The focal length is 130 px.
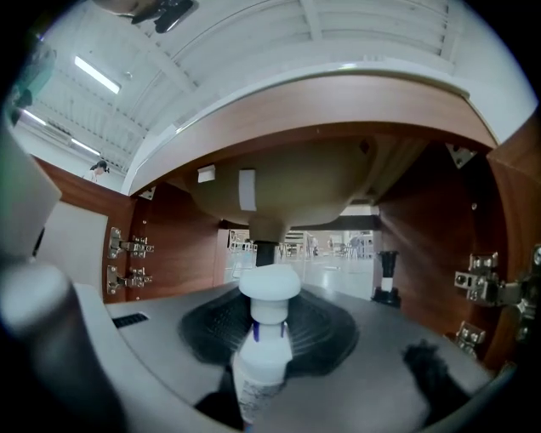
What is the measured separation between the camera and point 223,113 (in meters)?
0.104

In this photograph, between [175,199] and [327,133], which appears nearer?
[327,133]

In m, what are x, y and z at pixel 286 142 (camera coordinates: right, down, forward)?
(0.010, -0.050, 0.078)

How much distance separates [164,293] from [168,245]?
133 mm

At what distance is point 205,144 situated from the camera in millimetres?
98

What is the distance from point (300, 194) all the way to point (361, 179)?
0.307 feet

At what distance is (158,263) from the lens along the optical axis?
25.8 centimetres

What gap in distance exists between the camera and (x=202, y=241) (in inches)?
15.86

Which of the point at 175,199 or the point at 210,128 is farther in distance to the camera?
the point at 175,199

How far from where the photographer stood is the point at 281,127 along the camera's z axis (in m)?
0.070

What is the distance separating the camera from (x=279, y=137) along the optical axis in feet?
0.242

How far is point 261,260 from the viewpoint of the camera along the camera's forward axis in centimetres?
23.3

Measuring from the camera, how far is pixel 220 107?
11.1cm

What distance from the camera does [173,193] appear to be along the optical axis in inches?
12.10

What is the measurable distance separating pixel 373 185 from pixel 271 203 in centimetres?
24.4

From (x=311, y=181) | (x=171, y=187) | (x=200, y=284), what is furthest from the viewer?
(x=200, y=284)

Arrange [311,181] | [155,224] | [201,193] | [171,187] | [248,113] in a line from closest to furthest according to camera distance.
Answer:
[248,113], [311,181], [201,193], [155,224], [171,187]

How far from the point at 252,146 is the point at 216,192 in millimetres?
141

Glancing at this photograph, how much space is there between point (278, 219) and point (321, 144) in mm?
134

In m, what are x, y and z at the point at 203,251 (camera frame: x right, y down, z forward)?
(-0.232, 0.121, 0.407)

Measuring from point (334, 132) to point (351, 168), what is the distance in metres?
0.094

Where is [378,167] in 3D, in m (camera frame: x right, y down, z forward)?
(0.194, -0.089, 0.179)

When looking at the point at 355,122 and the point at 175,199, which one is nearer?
the point at 355,122
